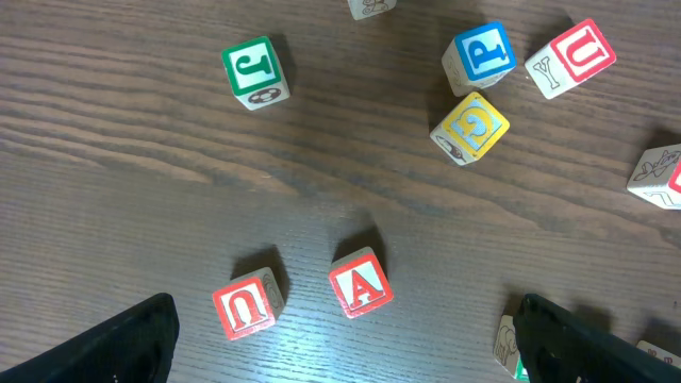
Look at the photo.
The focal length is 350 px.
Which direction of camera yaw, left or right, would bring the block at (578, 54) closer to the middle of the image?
right
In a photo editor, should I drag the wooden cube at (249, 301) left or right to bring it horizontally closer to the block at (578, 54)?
right
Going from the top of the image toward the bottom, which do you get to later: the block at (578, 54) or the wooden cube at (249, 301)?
the wooden cube
